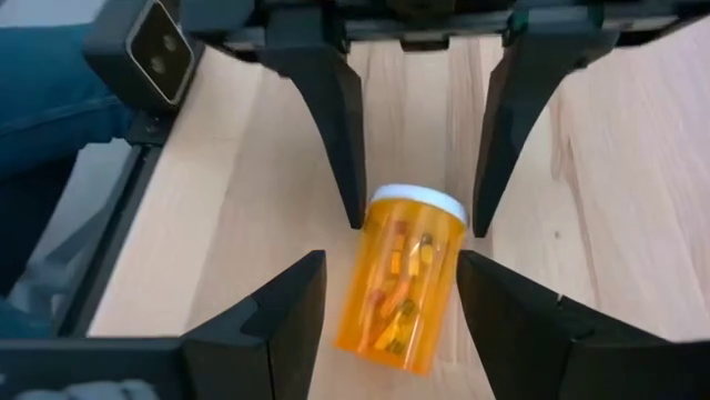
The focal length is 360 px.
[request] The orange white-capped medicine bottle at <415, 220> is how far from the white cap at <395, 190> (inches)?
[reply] 0.6 inches
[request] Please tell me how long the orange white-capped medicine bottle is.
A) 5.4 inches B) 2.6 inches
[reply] B
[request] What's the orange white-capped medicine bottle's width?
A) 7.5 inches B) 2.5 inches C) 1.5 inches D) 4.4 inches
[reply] C
